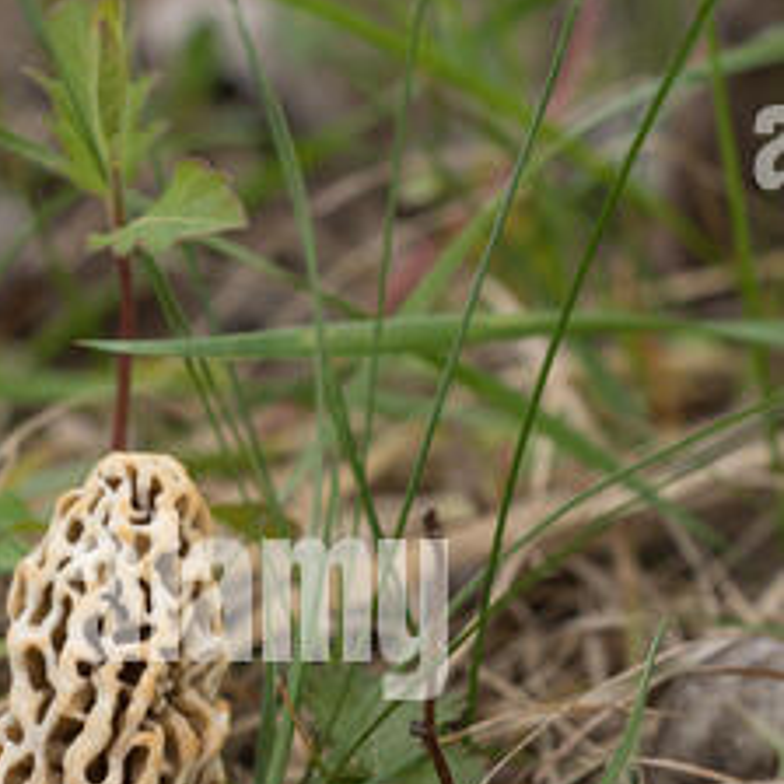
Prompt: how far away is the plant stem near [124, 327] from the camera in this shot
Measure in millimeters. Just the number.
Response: 329

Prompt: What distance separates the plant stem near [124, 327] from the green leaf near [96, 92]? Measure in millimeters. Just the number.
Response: 32

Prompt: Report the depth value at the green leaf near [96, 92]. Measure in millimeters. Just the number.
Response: 314

